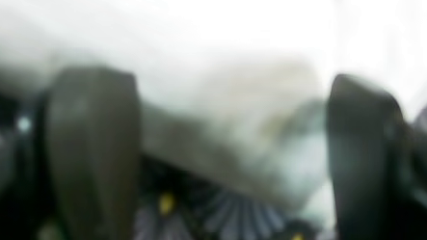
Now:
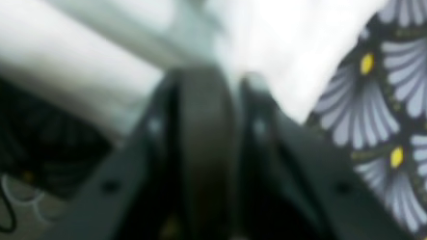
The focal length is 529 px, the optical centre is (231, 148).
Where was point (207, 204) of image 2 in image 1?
on the gripper
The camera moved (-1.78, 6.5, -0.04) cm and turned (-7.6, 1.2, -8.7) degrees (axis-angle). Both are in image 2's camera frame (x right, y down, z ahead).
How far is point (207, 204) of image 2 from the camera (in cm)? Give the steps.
Same point in image 1: it moves with the camera, so can't triangulate
Estimated depth ≈ 9.5 cm
